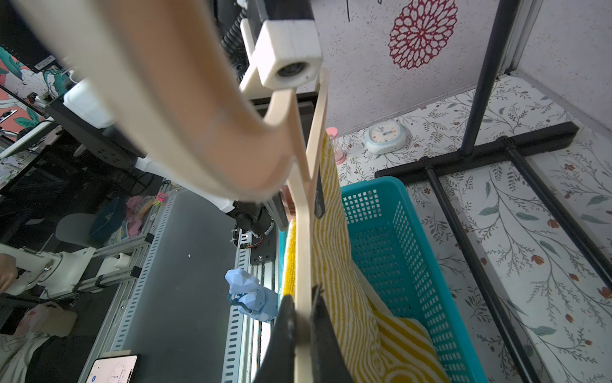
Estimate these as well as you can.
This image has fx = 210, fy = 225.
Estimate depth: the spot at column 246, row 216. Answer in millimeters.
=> 509mm from the camera.
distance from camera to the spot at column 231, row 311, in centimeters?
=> Around 51.4cm.
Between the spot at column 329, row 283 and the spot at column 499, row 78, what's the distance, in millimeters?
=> Looks like 820mm.
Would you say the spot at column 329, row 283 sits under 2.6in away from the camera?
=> No
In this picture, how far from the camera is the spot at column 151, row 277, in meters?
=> The camera is 0.678m from the spot at column 151, row 277.
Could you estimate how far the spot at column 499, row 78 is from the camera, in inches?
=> It's roughly 24.6in from the lens.
